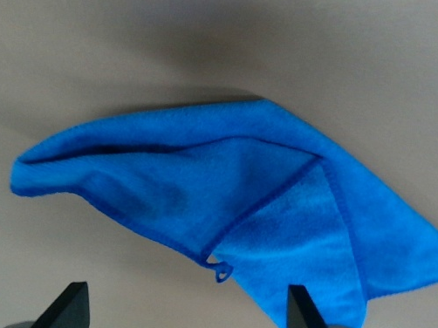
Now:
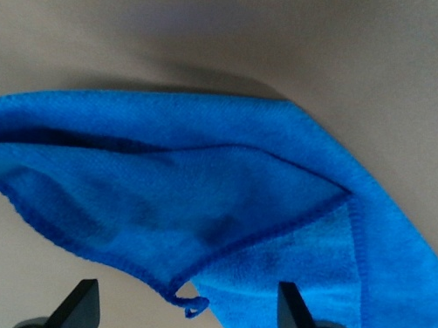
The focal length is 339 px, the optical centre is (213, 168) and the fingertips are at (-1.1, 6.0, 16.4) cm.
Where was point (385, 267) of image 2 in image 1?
[362, 212]
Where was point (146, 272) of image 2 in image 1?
[182, 246]
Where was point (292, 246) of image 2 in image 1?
[289, 210]
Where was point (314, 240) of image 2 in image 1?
[304, 201]
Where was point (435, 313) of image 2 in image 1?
[408, 242]
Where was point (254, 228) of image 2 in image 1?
[257, 198]
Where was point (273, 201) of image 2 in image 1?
[267, 173]
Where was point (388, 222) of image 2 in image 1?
[355, 176]
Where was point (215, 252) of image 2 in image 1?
[231, 222]
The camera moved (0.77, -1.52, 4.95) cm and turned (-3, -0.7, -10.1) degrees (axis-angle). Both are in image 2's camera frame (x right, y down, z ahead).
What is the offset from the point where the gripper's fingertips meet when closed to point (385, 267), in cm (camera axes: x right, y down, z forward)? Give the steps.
Match in image 1: (362, 212)
Lens distortion: small
Without the rotation = (362, 212) rotated by (3, 0.7, 10.1) degrees = (357, 220)
Disparity in y = 220 - 267 = -47 px
Pixels from centre = 220 - 168 = 52 px
Depth = (focal length * move down - pixels from centre * move ahead) / disparity = (339 * (-1.52) - 52 * 4.95) / (-47) = (-515.28 - 257.4) / (-47) = -772.68 / (-47) = 16.4 cm
Right of the camera = (x - centre x) * depth / focal length = (385 - 213) * 16.4 / 339 = 8.3 cm
Down from the camera = (y - centre y) * depth / focal length = (267 - 168) * 16.4 / 339 = 4.8 cm
Offset = (right, down, depth) - fingertips = (8.3, 4.8, 16.4) - (-1.1, 6.0, 16.4) = (9.4, -1.2, 0.0) cm
Between the fingers? no
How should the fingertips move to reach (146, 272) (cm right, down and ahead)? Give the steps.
Match in image 1: (182, 246)
Lens distortion: small
Without the rotation = (182, 246) rotated by (3, 0.7, 10.1) degrees = (175, 221)
Disparity in y = 221 - 272 = -51 px
Pixels from centre = 221 - 168 = 53 px
Depth = (focal length * move down - pixels from centre * move ahead) / disparity = (339 * (-1.52) - 53 * 4.95) / (-51) = (-515.28 - 262.35) / (-51) = -777.63 / (-51) = 15.2 cm
Right of the camera = (x - centre x) * depth / focal length = (146 - 213) * 15.2 / 339 = -3.0 cm
Down from the camera = (y - centre y) * depth / focal length = (272 - 168) * 15.2 / 339 = 4.7 cm
Offset = (right, down, depth) - fingertips = (-3.0, 4.7, 15.2) - (-1.1, 6.0, 16.4) = (-1.9, -1.3, -1.2) cm
Between the fingers? maybe
